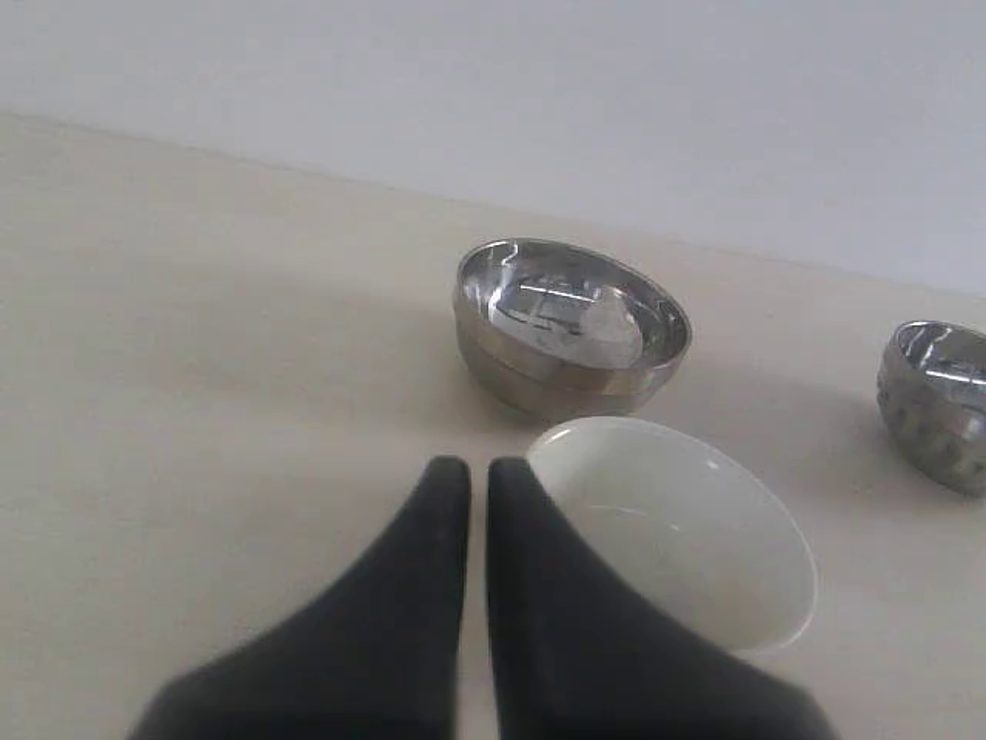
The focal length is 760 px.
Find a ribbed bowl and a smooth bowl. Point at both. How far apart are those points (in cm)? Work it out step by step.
Ribbed bowl: pixel (935, 403), depth ≈ 44.3 cm
Smooth bowl: pixel (570, 326), depth ≈ 45.7 cm
Gap across the image ≈ 21.4 cm
Depth gap = 45.7 − 44.3 = 1.4 cm
Total distance = √(gap across the image² + depth gap²) = √(21.4² + 1.4²) = 21.4 cm
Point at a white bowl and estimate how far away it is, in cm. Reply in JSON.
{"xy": [678, 529], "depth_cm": 37.7}
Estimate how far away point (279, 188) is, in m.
0.624
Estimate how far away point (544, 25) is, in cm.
61.6
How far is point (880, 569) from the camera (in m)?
0.389
